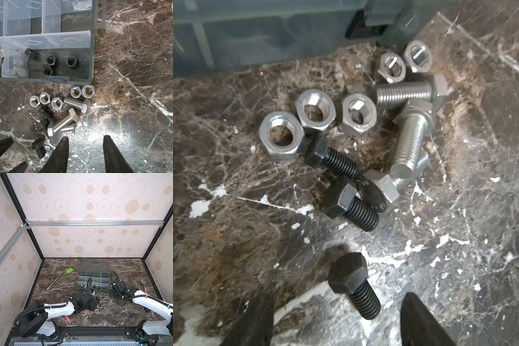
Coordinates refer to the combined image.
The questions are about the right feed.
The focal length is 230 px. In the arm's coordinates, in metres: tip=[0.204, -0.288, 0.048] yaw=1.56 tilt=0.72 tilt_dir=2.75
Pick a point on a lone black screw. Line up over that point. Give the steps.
Lone black screw: pixel (353, 284)
Going straight down, the gripper lands at: (312, 285)
Offset right in the image: about 0.017 m
Offset up in the image: about 0.003 m
Image right, in the arm's axes = (cos(yaw), sin(yaw)) = (cos(1.56), sin(1.56)) = (0.011, 1.000)
Image up, in the arm's axes = (-sin(yaw), cos(yaw)) = (-1.000, 0.011)
Move = offset right * image right + offset up * image up = 0.017 * (0.011, 1.000) + 0.003 * (-1.000, 0.011) = (-0.003, 0.017) m
Goal = tip + move = (0.204, -0.288) + (-0.003, 0.017) = (0.201, -0.271) m
Length of the move = sqrt((-0.003)^2 + 0.017^2) = 0.017 m
Lined up before moving (within 0.02 m)? 0.017 < 0.02, so yes
